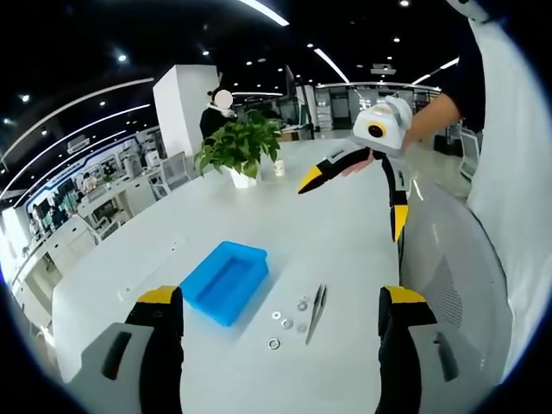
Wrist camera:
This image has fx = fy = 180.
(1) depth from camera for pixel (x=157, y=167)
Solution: Maybe 2.46 metres.
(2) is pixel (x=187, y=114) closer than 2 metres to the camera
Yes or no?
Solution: no
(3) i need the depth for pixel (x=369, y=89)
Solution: It's 4.37 metres away.
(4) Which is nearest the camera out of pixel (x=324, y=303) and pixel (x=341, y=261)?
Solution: Pixel (x=324, y=303) is closer to the camera.
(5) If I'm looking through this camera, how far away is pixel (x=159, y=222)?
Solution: Its depth is about 0.68 metres.
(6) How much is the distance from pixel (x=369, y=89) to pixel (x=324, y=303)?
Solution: 6.30 metres or so.
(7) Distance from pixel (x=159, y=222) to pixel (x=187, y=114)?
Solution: roughly 2.83 metres
